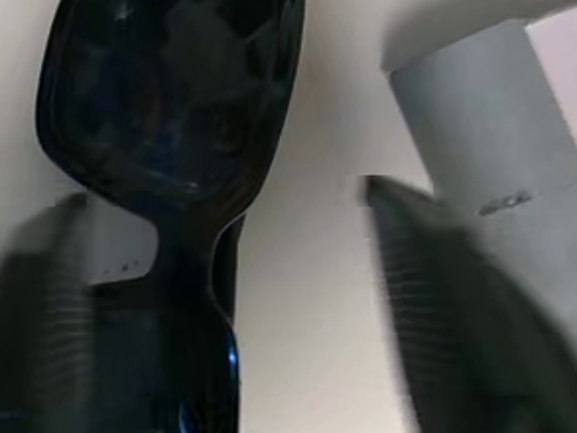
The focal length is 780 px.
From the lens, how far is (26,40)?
171 mm

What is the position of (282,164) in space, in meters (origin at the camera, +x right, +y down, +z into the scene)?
(-0.002, -0.012, 0.184)

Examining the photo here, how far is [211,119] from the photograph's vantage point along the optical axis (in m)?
0.161

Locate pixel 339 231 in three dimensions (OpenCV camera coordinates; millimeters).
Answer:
(12, 3, 187)

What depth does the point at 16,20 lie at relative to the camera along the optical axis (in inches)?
6.70

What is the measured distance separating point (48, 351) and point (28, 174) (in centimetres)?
9.0

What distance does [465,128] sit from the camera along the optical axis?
17.8cm

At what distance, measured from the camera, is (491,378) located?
0.088 metres

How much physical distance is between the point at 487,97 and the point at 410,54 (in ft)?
0.091

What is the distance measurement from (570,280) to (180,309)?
0.267 feet

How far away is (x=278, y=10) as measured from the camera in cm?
16.7

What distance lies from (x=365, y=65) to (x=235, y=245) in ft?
0.180

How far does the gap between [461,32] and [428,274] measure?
0.350ft

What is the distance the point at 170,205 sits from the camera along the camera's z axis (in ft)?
0.522

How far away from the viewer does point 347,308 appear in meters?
0.186

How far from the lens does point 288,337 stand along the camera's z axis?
0.182 metres

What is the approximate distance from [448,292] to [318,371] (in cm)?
8.7

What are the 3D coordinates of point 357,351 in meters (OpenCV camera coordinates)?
(0.015, 0.031, 0.186)
